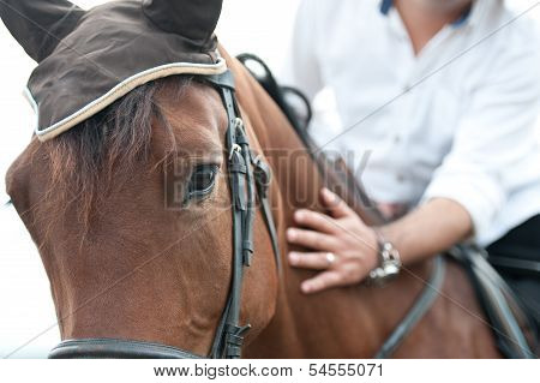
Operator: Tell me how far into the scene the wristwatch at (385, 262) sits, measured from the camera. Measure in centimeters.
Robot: approx. 119.8 centimeters
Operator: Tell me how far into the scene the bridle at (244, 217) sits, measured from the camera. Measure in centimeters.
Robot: approx. 99.9 centimeters
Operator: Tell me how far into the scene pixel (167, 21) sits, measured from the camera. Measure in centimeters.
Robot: approx. 96.4 centimeters
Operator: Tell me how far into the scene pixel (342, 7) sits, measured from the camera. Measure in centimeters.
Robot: approx. 136.0 centimeters
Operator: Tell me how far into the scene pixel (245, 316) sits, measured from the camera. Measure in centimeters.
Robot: approx. 100.0 centimeters
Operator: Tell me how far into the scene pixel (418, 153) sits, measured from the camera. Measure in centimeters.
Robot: approx. 133.4 centimeters
